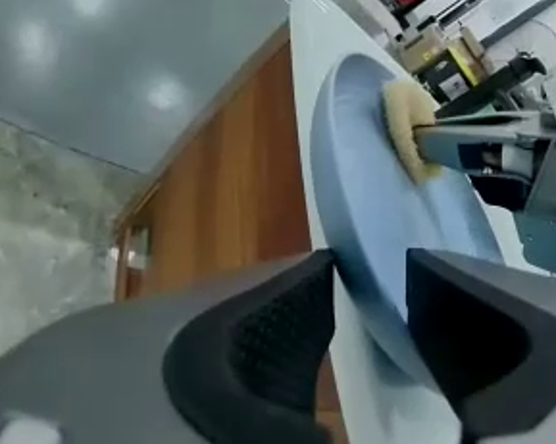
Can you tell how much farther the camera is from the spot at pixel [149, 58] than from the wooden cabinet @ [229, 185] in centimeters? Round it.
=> It's 46cm farther away.
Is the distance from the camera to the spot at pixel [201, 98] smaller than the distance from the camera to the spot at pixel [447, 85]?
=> Yes
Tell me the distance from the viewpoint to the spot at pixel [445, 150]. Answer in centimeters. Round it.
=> Somewhere near 20cm.
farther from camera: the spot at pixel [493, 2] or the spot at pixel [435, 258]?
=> The spot at pixel [493, 2] is further away.
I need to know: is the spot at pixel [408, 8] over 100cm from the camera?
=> Yes
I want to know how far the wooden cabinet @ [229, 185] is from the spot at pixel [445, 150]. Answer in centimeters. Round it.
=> Straight line: 19cm.
